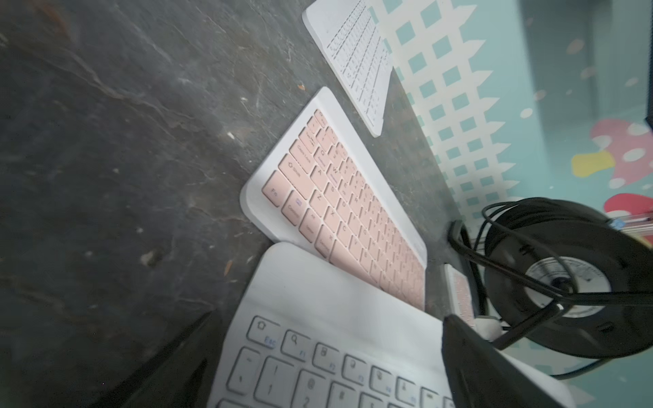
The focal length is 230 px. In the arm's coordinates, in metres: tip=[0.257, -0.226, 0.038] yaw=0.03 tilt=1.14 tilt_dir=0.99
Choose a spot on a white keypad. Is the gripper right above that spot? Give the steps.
White keypad: at (264, 333)
Going straight down, the gripper lands at: (277, 321)
Error right in the image ≈ -0.006 m
Error up in the image ≈ -0.005 m
Image right, in the arm's axes = (cos(yaw), sin(yaw)) = (cos(0.03), sin(0.03)) = (1.000, 0.030)
Image up, in the arm's axes = (-sin(yaw), cos(yaw)) = (-0.030, 1.000)
Move = error right × image right + error up × image up = -0.006 × (1.000, 0.030) + (-0.005) × (-0.030, 1.000) = (-0.006, -0.005) m
New position = tip + move = (0.257, -0.226) + (-0.006, -0.005) = (0.251, -0.231) m
Length of the move = √((-0.006)² + (-0.005)²) = 0.008 m
Lined up (within 0.02 m)? 0.008 < 0.02, so yes
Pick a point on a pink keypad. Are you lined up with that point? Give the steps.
Pink keypad: at (323, 196)
Going straight down, the gripper lands at: (277, 321)
Error right in the image ≈ 0.037 m
Error up in the image ≈ 0.075 m
Image right, in the arm's axes = (cos(yaw), sin(yaw)) = (cos(0.03), sin(0.03)) = (1.000, 0.030)
Image up, in the arm's axes = (-sin(yaw), cos(yaw)) = (-0.030, 1.000)
Move = error right × image right + error up × image up = 0.037 × (1.000, 0.030) + 0.075 × (-0.030, 1.000) = (0.035, 0.076) m
New position = tip + move = (0.257, -0.226) + (0.035, 0.076) = (0.292, -0.150) m
Length of the move = √(0.035² + 0.076²) = 0.084 m
Lined up (within 0.02 m)? 0.084 ≥ 0.02, so no
